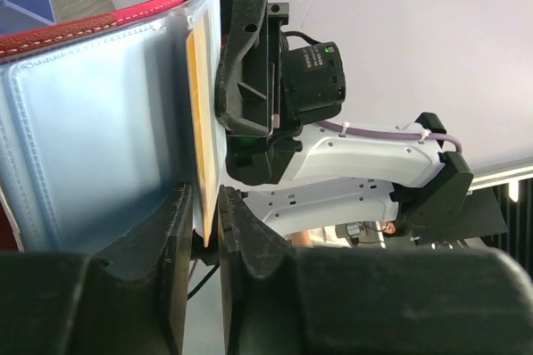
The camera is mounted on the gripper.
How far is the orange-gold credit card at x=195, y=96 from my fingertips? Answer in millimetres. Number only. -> 39
